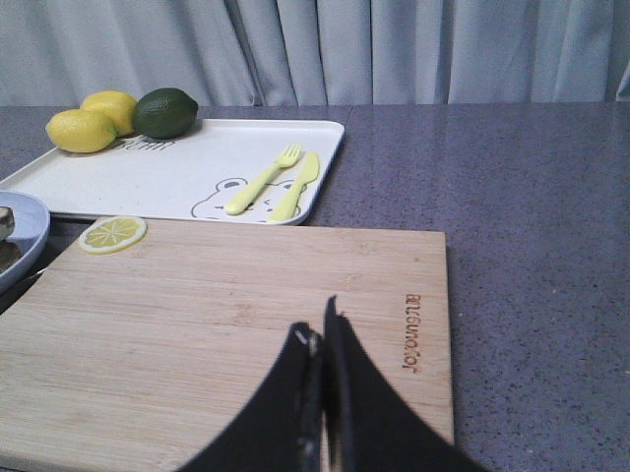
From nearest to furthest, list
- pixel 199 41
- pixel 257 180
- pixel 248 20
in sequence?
1. pixel 257 180
2. pixel 248 20
3. pixel 199 41

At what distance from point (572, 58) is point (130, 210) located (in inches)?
23.79

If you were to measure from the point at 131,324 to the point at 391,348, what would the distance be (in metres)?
0.183

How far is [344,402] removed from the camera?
0.258 feet

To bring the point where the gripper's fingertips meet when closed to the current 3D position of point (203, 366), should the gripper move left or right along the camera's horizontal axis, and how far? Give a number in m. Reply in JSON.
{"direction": "left", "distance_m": 0.072}

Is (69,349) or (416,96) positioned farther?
(416,96)

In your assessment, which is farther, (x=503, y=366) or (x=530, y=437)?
(x=503, y=366)

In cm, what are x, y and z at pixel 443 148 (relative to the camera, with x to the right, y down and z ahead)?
(16.1, -9.3, 59.5)

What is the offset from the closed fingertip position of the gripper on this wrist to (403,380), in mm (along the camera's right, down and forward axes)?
(51, 60, 170)

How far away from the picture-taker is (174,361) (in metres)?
0.313

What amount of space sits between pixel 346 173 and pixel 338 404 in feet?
1.598

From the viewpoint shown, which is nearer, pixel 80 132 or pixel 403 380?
pixel 403 380

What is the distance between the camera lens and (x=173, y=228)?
450 millimetres

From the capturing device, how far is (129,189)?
1.819ft

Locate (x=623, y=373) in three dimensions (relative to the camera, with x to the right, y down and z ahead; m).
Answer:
(0.191, 0.091, 0.300)

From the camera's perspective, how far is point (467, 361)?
31.6 centimetres

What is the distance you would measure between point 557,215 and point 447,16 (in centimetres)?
35.3

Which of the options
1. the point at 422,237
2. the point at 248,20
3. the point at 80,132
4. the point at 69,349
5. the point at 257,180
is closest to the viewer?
the point at 69,349

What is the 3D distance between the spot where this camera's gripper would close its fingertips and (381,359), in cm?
19.5

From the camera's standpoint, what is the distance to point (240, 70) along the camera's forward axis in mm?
752

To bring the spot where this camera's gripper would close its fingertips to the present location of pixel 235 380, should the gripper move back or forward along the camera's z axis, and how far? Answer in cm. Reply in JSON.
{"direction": "forward", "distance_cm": 18.0}

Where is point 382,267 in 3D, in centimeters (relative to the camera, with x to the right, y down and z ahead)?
(5.5, 3.4, 37.7)

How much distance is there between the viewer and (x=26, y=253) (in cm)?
40.1

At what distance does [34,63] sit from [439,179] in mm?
712

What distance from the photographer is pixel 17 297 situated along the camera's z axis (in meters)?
0.394

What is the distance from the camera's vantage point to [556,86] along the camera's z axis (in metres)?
0.689

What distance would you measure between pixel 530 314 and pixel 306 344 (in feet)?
0.973
